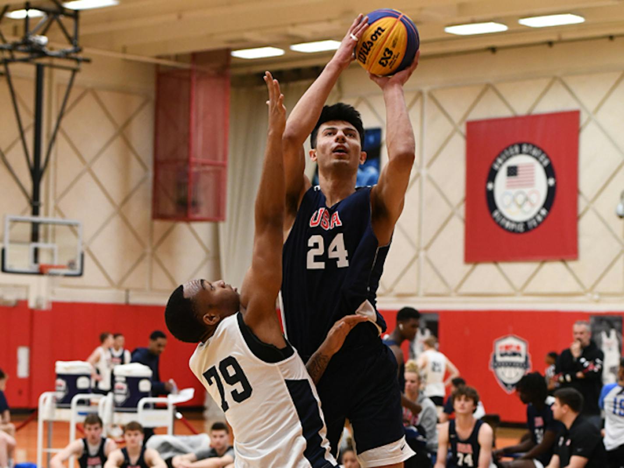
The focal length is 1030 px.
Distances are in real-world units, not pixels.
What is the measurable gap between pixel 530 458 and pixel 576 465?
103cm

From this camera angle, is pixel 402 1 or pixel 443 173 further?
pixel 443 173

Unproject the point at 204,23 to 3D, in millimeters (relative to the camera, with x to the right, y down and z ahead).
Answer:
(-1695, -3321, 16234)

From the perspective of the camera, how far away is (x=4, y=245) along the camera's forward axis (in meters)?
15.1

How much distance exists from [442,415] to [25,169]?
868 cm

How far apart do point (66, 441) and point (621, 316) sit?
801cm

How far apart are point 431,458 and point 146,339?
9.46 metres

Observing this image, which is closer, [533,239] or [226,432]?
[226,432]

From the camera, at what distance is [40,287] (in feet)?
51.1

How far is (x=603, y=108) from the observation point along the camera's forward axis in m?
15.5

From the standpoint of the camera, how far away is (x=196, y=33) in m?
16.5

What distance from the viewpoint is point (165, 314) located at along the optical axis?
12.1 feet

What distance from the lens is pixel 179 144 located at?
1794 centimetres

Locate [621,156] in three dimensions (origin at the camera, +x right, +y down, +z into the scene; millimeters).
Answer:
(4573, -1147, 15242)

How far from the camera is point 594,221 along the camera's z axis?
605 inches

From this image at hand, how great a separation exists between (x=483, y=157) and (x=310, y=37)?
3.38 meters

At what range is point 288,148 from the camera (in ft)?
12.4

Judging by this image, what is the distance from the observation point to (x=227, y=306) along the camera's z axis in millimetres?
3635

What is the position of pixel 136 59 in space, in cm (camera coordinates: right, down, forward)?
(-306, -305, 1803)

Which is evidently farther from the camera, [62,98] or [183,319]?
[62,98]

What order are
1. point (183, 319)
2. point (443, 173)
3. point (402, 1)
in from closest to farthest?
point (183, 319) < point (402, 1) < point (443, 173)

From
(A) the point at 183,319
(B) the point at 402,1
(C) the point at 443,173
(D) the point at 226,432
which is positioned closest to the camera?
(A) the point at 183,319

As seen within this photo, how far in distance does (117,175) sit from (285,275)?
14.7m
